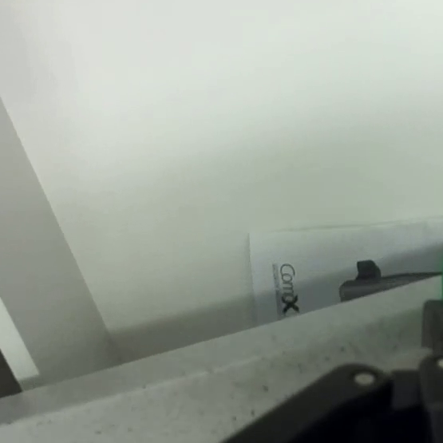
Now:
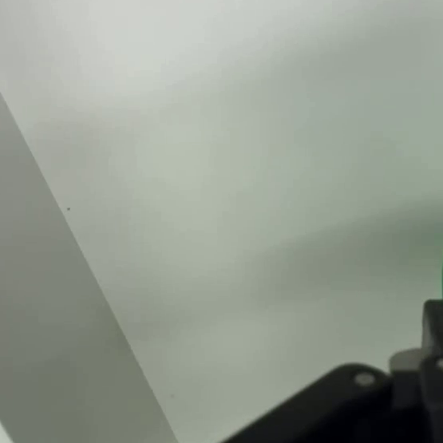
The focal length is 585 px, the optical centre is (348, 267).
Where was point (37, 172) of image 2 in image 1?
out of view
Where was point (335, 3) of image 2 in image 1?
out of view
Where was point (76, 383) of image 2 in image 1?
out of view
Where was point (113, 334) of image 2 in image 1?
out of view
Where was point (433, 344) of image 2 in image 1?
on the gripper
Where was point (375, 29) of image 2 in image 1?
out of view
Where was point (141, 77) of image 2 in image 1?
out of view
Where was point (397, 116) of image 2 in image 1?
out of view
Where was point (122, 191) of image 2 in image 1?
out of view
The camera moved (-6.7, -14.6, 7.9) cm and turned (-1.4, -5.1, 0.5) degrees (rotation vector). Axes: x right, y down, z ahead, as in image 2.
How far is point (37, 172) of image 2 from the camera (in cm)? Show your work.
Same point in image 1: out of view, so can't triangulate
Depth ≈ 26.7 cm
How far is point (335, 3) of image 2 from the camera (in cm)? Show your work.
Same point in image 1: out of view, so can't triangulate
Depth ≈ 24.0 cm
